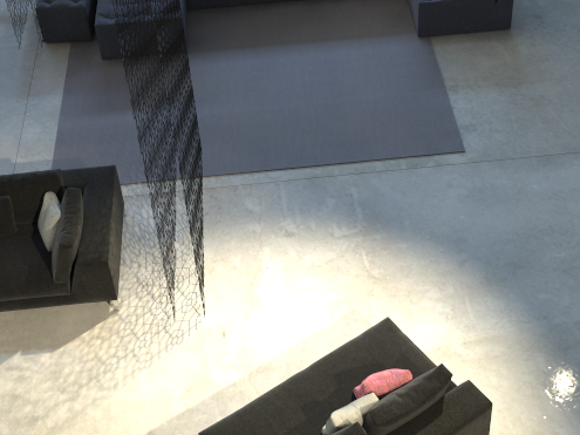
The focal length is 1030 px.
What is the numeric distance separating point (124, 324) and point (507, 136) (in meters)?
3.71

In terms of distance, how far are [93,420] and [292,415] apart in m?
1.48

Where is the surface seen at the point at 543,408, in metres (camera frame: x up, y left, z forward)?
(-1.28, -1.72, 7.12)

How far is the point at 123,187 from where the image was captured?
890cm

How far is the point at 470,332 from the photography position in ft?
24.9

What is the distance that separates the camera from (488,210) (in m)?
8.45

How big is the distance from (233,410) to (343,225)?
6.23ft

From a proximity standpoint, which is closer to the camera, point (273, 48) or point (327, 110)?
point (327, 110)

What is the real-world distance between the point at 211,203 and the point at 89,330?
60.1 inches

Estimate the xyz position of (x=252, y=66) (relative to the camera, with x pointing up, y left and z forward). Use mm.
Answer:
(1483, 368, 9993)

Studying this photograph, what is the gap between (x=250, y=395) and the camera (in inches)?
289

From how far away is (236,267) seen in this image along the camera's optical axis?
8.18 metres

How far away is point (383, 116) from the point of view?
935 centimetres

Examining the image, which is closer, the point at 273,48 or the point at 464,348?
the point at 464,348

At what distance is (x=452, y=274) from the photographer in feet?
26.2

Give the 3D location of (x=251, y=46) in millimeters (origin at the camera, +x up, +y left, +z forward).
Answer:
(1721, 389, 10232)

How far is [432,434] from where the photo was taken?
638 centimetres

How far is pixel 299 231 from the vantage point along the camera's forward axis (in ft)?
27.6

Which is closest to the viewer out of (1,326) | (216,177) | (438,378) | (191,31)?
(438,378)

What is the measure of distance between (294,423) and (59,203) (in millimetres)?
2562

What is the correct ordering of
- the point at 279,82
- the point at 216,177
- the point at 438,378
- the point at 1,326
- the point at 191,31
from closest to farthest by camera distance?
the point at 438,378 → the point at 1,326 → the point at 216,177 → the point at 279,82 → the point at 191,31

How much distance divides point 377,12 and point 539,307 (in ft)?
13.4

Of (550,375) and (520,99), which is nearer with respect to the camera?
(550,375)
